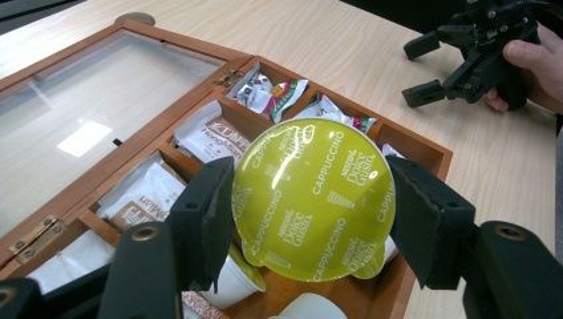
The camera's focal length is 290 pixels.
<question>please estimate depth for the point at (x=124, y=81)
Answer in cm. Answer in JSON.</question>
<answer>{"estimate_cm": 30.0}</answer>
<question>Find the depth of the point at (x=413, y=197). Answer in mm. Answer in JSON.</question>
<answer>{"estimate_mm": 81}</answer>
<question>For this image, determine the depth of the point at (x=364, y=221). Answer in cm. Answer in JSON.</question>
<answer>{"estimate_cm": 9.1}</answer>
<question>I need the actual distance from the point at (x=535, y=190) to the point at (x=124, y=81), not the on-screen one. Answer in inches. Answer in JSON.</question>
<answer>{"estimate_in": 17.0}</answer>
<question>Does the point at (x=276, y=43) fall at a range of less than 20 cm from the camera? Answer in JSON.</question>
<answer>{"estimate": false}</answer>
